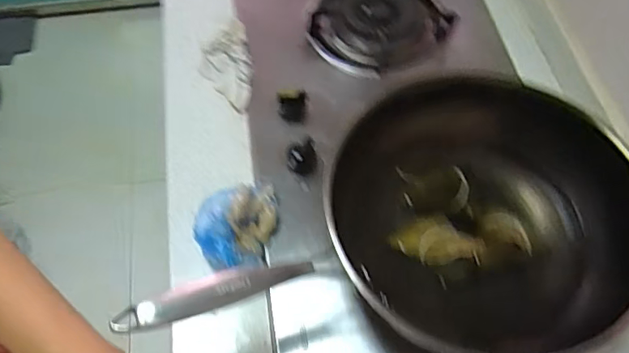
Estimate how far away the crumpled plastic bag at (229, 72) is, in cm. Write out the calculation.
Edges: (224, 26), (242, 114)
True size ≈ 13.7 cm
Apparent size = sqrt((242 - 224)^2 + (114 - 26)^2) = 90 px
Focal length ≈ 480 px
Depth = focal length * true size / apparent size = 480 * 13.7 / 90 = 73.1 cm
